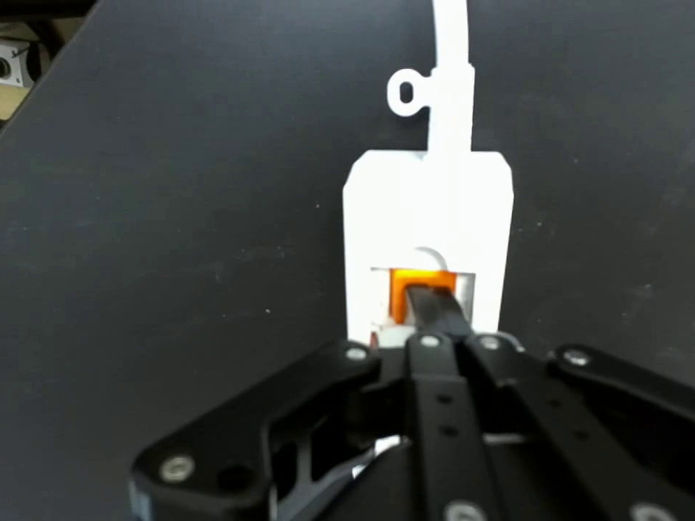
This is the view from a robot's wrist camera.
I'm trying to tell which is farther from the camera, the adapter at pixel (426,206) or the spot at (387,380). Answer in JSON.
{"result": "adapter at pixel (426,206)"}
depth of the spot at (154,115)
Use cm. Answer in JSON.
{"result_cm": 20.3}
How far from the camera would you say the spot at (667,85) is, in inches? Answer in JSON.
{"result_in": 6.6}
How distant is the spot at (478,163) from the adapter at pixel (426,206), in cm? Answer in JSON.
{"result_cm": 2.4}
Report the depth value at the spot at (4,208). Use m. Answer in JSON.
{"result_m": 0.236}
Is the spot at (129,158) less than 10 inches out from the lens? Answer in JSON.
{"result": true}
